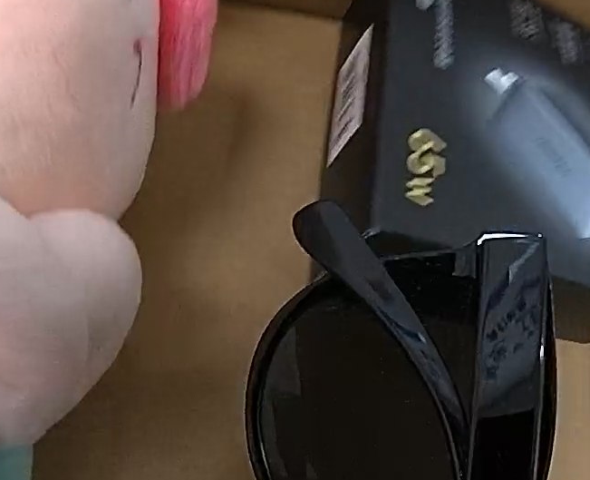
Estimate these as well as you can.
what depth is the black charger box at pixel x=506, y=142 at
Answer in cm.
13.0 cm

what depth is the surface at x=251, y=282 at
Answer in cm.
14.8 cm

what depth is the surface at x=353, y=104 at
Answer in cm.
14.6 cm

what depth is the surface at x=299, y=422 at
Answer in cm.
9.7 cm

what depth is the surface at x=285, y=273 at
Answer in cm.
15.1 cm

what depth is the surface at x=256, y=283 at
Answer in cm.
14.8 cm

